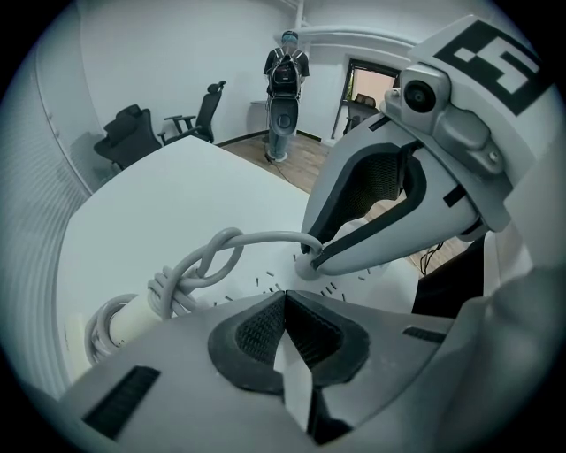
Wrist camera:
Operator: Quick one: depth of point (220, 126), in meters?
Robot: 1.790 m.
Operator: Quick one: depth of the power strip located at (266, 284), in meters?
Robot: 0.152 m.
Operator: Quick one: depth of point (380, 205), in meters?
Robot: 1.452 m.
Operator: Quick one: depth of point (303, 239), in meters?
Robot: 0.082 m.
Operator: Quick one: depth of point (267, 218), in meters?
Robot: 0.207 m.
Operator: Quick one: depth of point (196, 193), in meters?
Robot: 0.227 m.
